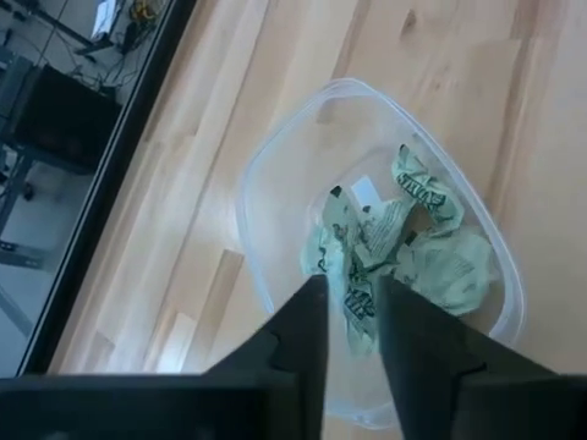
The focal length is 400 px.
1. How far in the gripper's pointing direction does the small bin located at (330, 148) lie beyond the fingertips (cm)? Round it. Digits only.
15
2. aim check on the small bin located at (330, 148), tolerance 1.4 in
Yes
